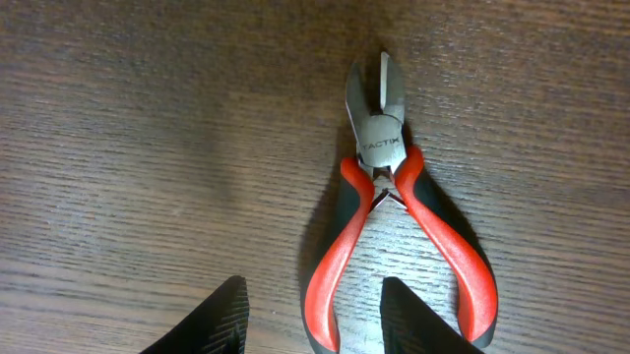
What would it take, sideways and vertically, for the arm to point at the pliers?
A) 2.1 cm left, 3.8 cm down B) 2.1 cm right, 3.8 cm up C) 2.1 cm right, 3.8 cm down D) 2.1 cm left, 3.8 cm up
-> B
